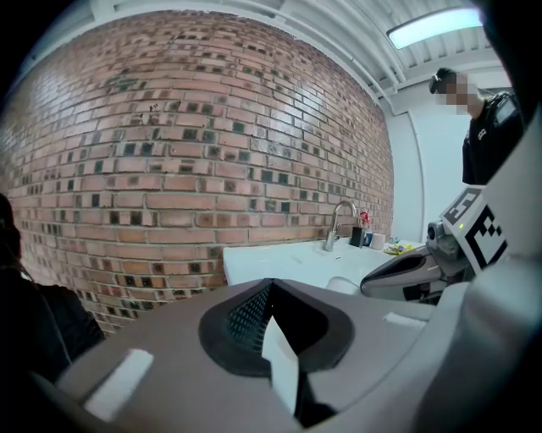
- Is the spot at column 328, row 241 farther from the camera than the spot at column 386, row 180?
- Nope.
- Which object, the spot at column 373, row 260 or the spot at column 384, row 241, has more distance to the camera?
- The spot at column 384, row 241.
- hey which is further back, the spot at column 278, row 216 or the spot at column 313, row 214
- The spot at column 313, row 214.
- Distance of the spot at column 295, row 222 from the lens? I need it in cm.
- 58.6 cm.
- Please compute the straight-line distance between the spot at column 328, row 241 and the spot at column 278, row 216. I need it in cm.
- 29.5 cm.
